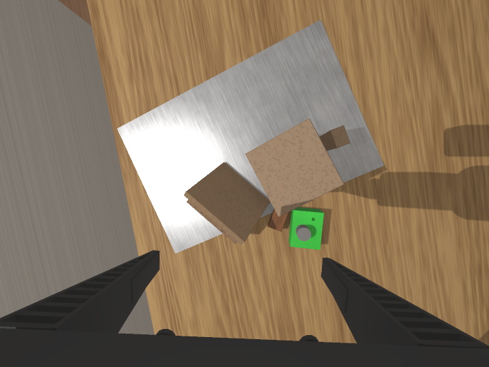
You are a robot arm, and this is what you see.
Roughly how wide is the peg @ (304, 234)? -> roughly 0.022 m
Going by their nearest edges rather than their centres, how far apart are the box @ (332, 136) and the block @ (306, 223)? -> roughly 0.103 m
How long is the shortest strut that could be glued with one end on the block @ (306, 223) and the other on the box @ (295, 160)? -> roughly 0.034 m
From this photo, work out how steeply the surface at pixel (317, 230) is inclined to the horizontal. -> roughly 0°
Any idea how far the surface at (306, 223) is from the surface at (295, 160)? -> roughly 0.187 m
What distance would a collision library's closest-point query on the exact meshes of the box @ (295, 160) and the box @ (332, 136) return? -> roughly 0.035 m
